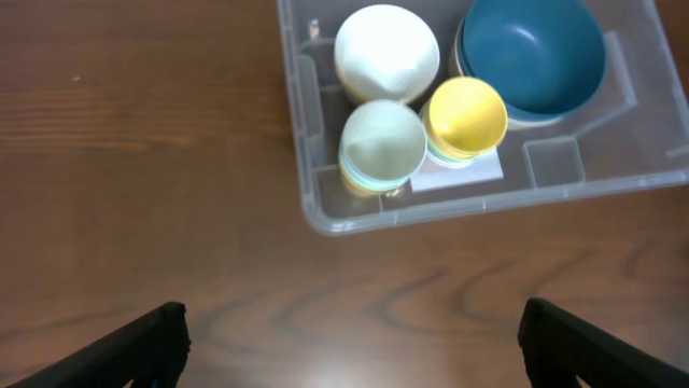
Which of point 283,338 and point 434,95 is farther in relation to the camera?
point 283,338

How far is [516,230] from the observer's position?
0.445 meters

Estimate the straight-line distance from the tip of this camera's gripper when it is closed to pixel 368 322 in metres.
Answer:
0.333

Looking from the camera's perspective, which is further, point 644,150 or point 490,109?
point 644,150

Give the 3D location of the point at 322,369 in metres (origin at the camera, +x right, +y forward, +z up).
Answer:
(-0.028, 0.392, -0.196)

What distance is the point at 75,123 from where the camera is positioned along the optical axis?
41.5 centimetres

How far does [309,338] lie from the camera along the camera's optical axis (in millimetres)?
397

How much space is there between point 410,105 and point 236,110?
8.72 inches

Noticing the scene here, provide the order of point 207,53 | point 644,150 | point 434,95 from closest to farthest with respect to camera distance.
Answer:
point 434,95, point 644,150, point 207,53

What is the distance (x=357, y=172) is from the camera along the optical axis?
0.984 feet

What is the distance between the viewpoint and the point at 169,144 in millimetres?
422

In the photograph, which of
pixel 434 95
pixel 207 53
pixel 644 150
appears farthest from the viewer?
pixel 207 53

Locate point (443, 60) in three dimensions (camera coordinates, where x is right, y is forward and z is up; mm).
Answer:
(130, 471, 181)

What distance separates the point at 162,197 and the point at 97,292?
0.404 feet

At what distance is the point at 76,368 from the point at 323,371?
1.221ft

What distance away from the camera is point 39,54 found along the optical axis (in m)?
0.426

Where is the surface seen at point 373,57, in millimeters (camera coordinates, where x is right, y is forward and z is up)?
(31, 420, 165)

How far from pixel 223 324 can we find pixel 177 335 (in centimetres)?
33.3

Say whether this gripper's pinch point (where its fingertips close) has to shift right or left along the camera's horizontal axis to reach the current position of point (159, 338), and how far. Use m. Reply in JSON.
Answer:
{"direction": "left", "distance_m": 0.043}

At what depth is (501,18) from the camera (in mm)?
429

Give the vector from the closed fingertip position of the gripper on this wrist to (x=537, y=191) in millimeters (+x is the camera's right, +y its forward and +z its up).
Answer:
(172, 217, 37)

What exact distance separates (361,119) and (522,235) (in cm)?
27.6

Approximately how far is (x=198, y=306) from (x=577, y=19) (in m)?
0.546

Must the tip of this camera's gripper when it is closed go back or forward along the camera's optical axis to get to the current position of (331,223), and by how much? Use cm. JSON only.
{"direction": "forward", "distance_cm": 19.6}

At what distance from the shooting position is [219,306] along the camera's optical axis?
0.394 metres

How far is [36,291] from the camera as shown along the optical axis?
14.87 inches

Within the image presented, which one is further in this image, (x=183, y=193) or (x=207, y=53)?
(x=207, y=53)
